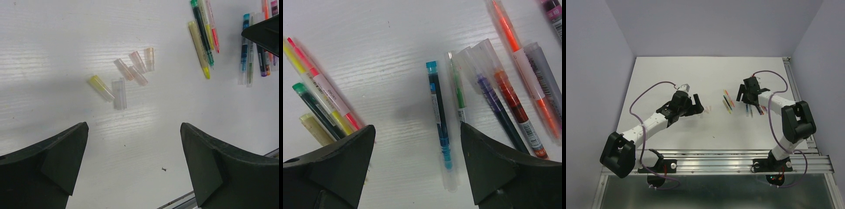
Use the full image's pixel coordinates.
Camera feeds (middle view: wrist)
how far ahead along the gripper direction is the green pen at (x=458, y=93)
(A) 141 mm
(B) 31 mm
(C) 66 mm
(B)
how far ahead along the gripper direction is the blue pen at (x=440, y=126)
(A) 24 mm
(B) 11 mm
(B)
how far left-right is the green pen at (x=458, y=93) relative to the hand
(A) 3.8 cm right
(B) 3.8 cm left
(A)
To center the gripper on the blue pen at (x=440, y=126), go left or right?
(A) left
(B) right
(B)
